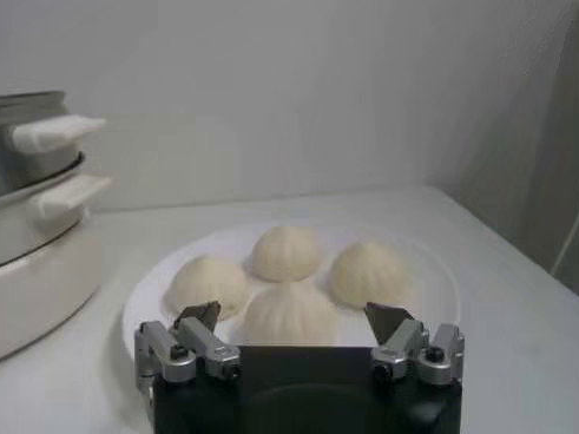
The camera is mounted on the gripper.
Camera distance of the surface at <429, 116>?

26.7 inches.

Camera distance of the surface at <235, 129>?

26.2 inches.

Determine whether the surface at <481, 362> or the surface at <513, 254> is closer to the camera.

The surface at <481, 362>.

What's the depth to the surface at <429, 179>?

28.6 inches.

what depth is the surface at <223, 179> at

27.6 inches.

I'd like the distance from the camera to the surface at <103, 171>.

26.7 inches.

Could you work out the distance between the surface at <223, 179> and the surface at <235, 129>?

3.7 inches.

